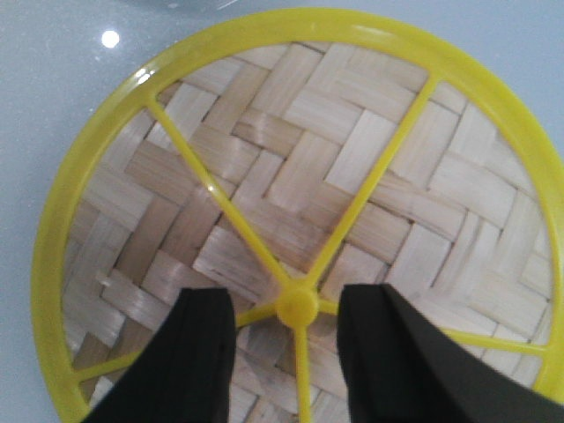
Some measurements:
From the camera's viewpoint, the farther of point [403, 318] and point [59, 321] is point [59, 321].
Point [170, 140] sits 17 cm from the camera.
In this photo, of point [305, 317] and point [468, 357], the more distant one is point [305, 317].
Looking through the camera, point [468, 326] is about 16 cm away.
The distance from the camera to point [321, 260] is 15 cm.
